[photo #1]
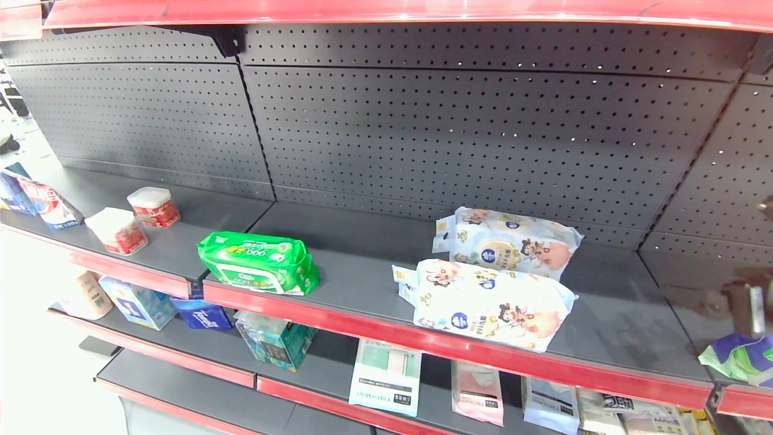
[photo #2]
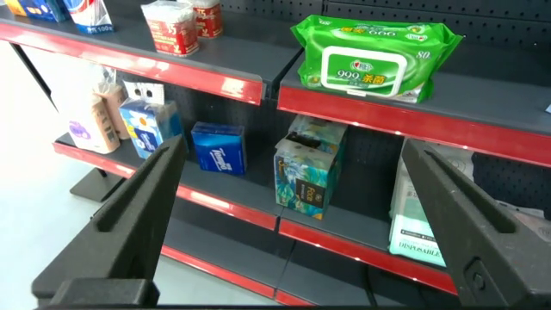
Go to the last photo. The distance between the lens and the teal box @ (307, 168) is 63.6 cm.
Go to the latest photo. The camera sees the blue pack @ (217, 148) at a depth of 81.7 cm.
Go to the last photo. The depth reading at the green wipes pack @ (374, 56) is 38.4 cm.
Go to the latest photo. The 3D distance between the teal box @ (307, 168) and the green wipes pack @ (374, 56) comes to 30.5 cm.
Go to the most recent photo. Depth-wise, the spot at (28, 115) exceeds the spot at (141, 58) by 141.4 cm.
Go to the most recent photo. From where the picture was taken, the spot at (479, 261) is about 7.8 cm away.
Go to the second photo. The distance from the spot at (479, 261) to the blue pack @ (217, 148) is 77.4 cm.
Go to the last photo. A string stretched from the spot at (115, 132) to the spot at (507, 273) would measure 113.5 cm.
